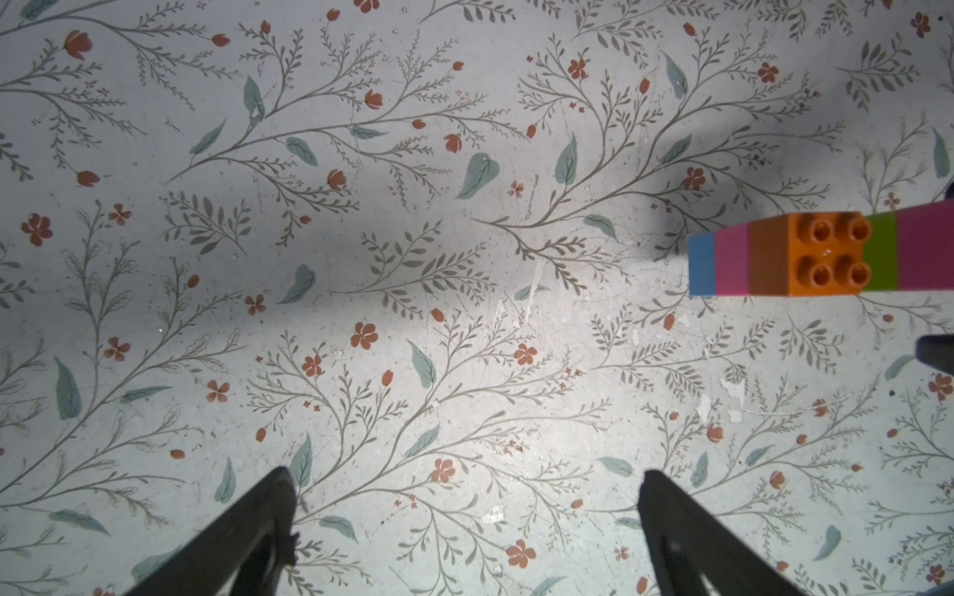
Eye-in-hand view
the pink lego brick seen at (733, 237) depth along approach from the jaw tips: 9 centimetres
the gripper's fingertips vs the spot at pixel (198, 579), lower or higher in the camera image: higher
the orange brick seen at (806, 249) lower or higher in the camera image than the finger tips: higher
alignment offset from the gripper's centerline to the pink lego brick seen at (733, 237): 12 centimetres right, 4 centimetres up
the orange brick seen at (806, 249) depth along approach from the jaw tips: 6 centimetres
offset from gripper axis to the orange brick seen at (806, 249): 13 centimetres right, 4 centimetres up
